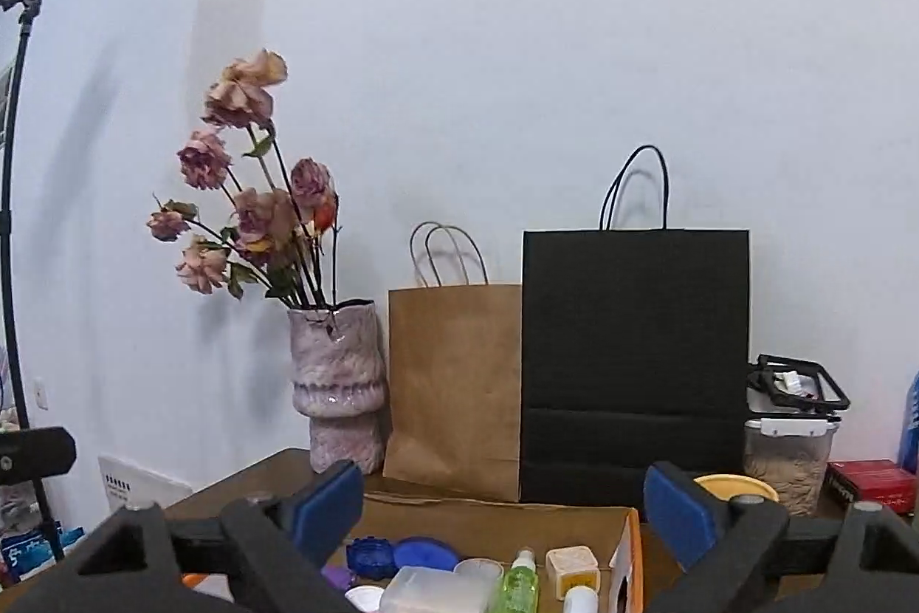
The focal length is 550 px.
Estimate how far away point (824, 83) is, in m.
0.555
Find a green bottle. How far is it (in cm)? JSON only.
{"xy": [514, 602], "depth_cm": 39.9}
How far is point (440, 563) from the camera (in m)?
0.477
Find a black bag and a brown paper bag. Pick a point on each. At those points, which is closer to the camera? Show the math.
Black bag: at (633, 322), depth ~ 57.5 cm
Brown paper bag: at (452, 335), depth ~ 69.9 cm
Comparison: 57.5 < 69.9
Closer: black bag
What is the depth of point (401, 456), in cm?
73.7
